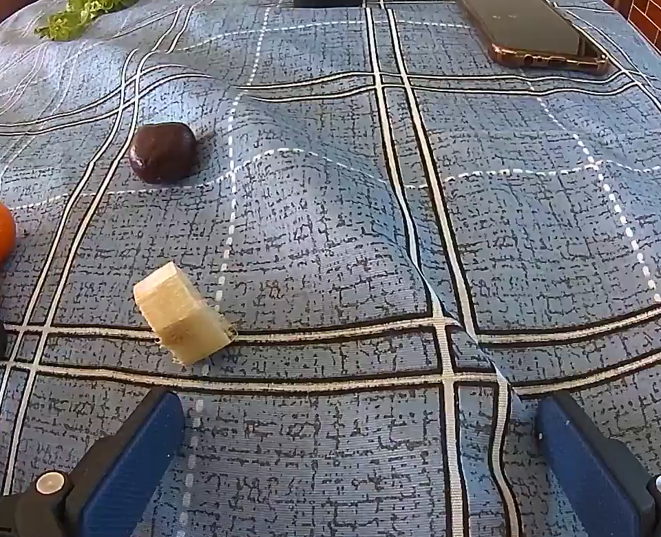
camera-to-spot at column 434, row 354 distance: 11 cm
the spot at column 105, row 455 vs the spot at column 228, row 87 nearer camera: the spot at column 105, row 455
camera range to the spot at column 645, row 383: 9 cm
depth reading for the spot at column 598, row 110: 17 cm
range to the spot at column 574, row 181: 14 cm
